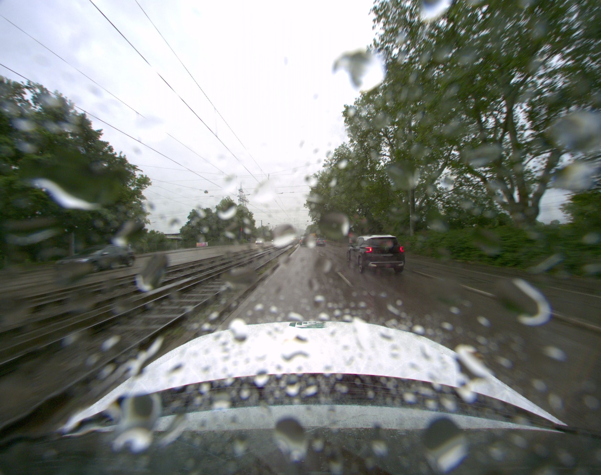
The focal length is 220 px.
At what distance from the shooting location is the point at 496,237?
10.3 meters

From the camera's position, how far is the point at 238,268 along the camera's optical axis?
13.2 metres

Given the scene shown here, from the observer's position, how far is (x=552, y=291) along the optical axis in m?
5.54

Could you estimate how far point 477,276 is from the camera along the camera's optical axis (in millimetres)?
7479

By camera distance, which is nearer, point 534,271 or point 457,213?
point 534,271

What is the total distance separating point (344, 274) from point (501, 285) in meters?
4.79

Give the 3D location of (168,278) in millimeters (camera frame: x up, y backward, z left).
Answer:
(-1980, -10714, 6469)

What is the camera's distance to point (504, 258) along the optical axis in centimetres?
955

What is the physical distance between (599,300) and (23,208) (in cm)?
2885

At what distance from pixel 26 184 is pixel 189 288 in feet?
59.9

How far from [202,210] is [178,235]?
18.7 meters

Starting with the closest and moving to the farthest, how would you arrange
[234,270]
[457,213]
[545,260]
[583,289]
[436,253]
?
[583,289] → [545,260] → [234,270] → [436,253] → [457,213]

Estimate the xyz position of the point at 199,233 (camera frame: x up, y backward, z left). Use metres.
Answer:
(0.65, -64.33, 30.19)

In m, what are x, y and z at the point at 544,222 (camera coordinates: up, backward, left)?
(0.64, -10.62, -11.33)

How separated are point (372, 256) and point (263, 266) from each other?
7.13 m

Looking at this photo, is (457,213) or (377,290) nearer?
(377,290)

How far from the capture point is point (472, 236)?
11631 mm

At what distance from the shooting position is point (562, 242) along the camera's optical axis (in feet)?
25.1

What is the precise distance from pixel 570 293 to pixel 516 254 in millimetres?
4513

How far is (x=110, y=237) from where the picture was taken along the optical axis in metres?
25.5

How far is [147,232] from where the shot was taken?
39712mm

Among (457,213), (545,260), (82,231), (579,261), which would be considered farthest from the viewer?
(82,231)
